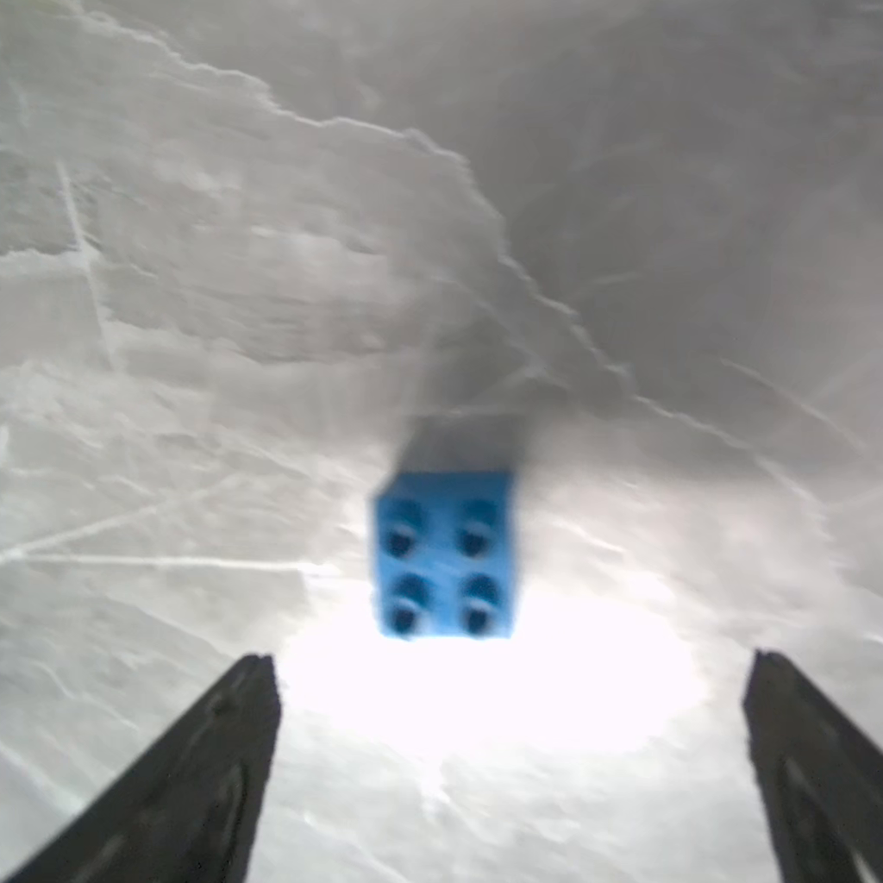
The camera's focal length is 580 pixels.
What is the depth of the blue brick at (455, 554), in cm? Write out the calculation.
Physical size ~ 3.1 cm
Opposite edges: (374, 554), (514, 554)
Size in pixels = 514 - 374 = 140 px
Distance = focal length * physical size / size in pixels = 580 * 3.1 / 140 = 12.8 cm
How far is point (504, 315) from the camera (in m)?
0.142
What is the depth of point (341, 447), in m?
0.147
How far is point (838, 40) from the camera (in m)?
0.132
